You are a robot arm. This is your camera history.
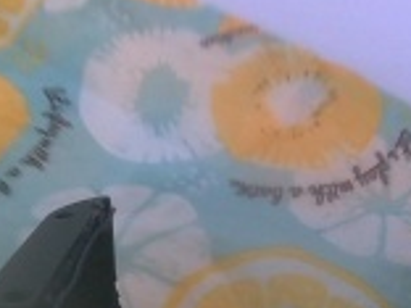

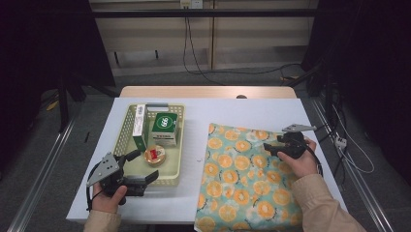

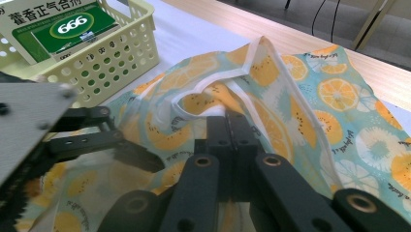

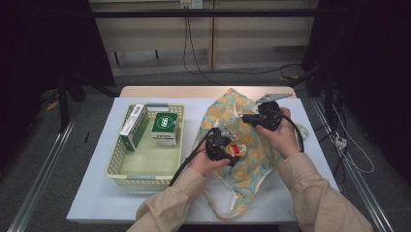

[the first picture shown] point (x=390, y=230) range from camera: 121 millimeters
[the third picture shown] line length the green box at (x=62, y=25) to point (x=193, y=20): 211 millimeters
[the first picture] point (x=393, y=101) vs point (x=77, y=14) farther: point (x=77, y=14)
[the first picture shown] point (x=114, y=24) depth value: 167 millimeters
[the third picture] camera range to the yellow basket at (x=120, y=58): 260 millimeters
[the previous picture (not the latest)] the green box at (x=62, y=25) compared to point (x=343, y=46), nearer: the green box at (x=62, y=25)
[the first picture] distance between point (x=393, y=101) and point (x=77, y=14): 93 millimeters
